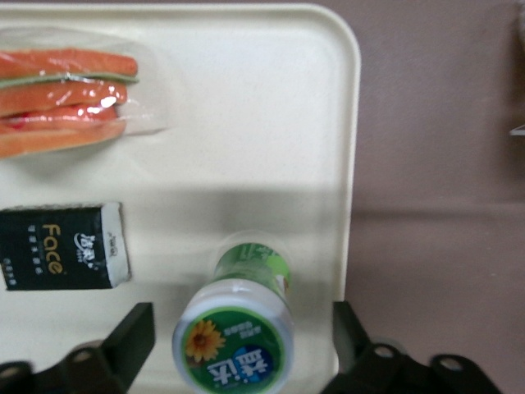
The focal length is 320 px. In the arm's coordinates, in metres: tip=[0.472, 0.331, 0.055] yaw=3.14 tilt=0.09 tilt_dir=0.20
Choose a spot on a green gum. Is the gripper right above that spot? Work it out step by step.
Green gum: at (239, 336)
Where the gripper would land: (246, 306)
Offset right in the picture ≈ 0.000 m
Offset up in the picture ≈ -0.003 m
Picture right, in the arm's axes = (cos(yaw), sin(yaw)) = (cos(3.14), sin(3.14)) = (-1.000, 0.002)
Picture up, in the arm's axes = (-sin(yaw), cos(yaw)) = (-0.002, -1.000)
Move = offset right × picture right + offset up × picture up = 0.000 × (-1.000, 0.002) + (-0.003) × (-0.002, -1.000) = (0.000, 0.003) m
Goal = tip + move = (0.472, 0.331) + (0.000, 0.003) = (0.472, 0.334) m
Length of the move = √(0.000² + 0.003²) = 0.003 m
Lined up (within 0.02 m)? 0.003 < 0.02, so yes
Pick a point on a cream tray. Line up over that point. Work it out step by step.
Cream tray: at (247, 123)
Where the gripper would land: (246, 306)
Offset right in the picture ≈ -0.005 m
Offset up in the picture ≈ 0.093 m
Picture right, in the arm's axes = (cos(yaw), sin(yaw)) = (cos(3.14), sin(3.14)) = (-1.000, 0.002)
Picture up, in the arm's axes = (-sin(yaw), cos(yaw)) = (-0.002, -1.000)
Move = offset right × picture right + offset up × picture up = -0.005 × (-1.000, 0.002) + 0.093 × (-0.002, -1.000) = (0.005, -0.093) m
Goal = tip + move = (0.472, 0.331) + (0.005, -0.093) = (0.477, 0.238) m
Length of the move = √(0.005² + (-0.093)²) = 0.093 m
Already lined up (within 0.02 m)? 0.093 ≥ 0.02, so no
